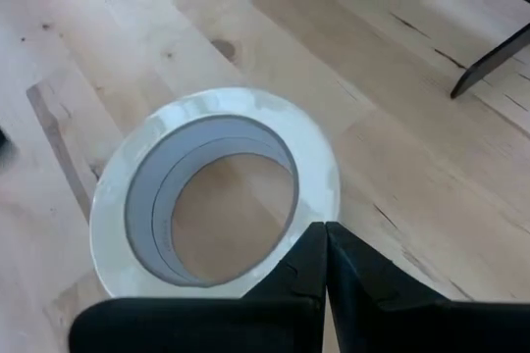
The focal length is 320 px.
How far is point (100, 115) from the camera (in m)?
0.219
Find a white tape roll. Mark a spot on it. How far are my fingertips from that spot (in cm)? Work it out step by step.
Where the fingertips would meet: at (326, 231), depth: about 10.9 cm
White tape roll: at (225, 122), depth: about 15.7 cm
Ahead = object depth - fingertip depth = 15.7 - 10.9 = 4.8 cm
Right of the fingertips: about -4.5 cm
Down from the fingertips: about -4.6 cm
Distance = sqrt(ahead^2 + right^2 + down^2) = sqrt(4.8^2 + (-4.5)^2 + (-4.6)^2) = 8.0 cm
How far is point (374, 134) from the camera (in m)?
0.179
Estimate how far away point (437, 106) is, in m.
0.180
